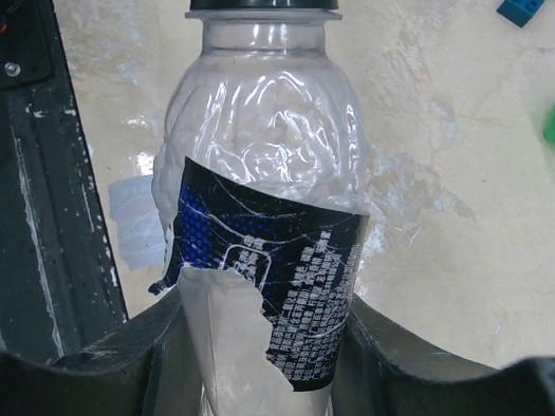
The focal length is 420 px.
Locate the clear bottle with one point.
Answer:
(267,235)

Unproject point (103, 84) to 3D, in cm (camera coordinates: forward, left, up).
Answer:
(41.6, 17.4, 12.2)

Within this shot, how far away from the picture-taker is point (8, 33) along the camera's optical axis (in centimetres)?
41.3

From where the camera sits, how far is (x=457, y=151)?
1.340 ft

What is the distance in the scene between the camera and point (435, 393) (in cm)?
5.1

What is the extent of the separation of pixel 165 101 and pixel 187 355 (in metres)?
0.355

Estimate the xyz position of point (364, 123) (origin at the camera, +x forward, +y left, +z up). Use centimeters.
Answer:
(41.2, -8.4, 8.3)

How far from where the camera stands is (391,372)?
0.224 feet

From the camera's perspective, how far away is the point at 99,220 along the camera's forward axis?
388 mm

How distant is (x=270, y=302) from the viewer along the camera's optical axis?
0.080m

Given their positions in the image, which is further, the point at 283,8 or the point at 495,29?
the point at 495,29

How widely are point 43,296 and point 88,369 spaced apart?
14.13 inches

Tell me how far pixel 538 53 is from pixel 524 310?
10.19 inches

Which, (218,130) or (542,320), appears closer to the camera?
(218,130)

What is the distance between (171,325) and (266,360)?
2.4 centimetres

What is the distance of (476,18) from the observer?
0.435m

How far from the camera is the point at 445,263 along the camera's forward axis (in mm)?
388

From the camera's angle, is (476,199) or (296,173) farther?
(476,199)
